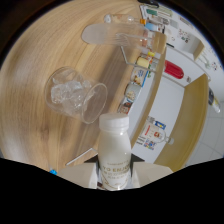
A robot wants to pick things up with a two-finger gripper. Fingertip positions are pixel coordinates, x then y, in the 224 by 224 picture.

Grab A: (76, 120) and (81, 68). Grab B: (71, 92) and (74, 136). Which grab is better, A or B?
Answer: A

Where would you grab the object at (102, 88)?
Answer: [[68, 122], [90, 70]]

